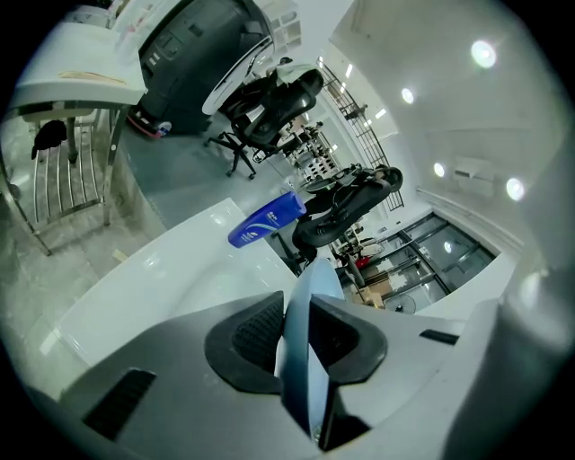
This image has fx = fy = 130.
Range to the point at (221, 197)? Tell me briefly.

Approximately 101.0 centimeters.

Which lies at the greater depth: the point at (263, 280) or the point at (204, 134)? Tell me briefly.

My answer is the point at (204, 134).

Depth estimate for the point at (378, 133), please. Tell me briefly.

The point at (378, 133) sits about 424.9 centimeters away.

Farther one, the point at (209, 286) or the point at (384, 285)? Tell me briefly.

The point at (384, 285) is the farther one.

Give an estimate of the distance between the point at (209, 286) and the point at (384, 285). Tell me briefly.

Around 487.4 centimeters.

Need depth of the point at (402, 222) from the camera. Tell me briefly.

463.8 centimeters.

